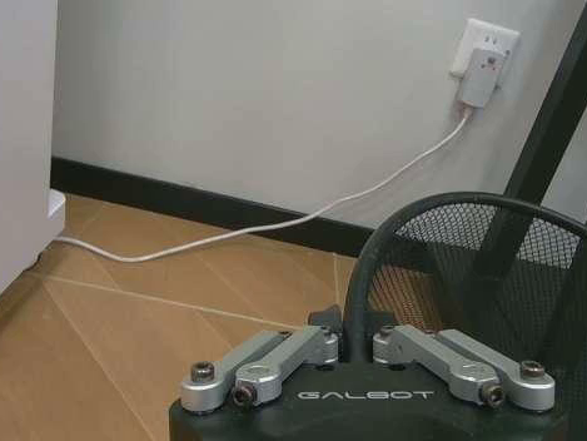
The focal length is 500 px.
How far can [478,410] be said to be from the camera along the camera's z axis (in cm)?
14.7

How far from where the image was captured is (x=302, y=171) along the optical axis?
83.7 cm

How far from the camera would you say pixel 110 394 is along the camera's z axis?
0.521 metres

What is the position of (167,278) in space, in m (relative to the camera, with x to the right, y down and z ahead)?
(-0.178, 0.082, 0.717)

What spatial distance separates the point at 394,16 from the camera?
2.371 feet

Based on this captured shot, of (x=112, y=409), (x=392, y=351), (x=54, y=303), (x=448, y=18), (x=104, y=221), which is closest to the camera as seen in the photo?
(x=392, y=351)

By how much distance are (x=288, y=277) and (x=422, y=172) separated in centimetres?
28.7

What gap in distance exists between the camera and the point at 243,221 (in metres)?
0.867

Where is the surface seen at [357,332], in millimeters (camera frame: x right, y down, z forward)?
(28, 48, 213)

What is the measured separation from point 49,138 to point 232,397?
0.499 m

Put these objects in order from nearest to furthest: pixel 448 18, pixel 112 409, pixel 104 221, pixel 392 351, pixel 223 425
pixel 223 425, pixel 392 351, pixel 112 409, pixel 448 18, pixel 104 221

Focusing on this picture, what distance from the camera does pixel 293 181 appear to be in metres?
0.846

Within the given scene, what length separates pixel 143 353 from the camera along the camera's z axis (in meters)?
0.579

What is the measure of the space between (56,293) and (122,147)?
0.292m

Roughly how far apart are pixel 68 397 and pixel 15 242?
6.69 inches

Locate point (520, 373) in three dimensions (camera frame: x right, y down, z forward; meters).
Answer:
(0.072, 0.049, 0.153)

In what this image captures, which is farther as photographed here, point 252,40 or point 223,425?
point 252,40

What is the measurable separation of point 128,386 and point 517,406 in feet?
1.546

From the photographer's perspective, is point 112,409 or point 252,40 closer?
point 112,409

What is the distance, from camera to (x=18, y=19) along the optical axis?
0.443m

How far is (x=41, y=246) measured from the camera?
60.9 centimetres

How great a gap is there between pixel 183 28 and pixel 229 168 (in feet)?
0.758
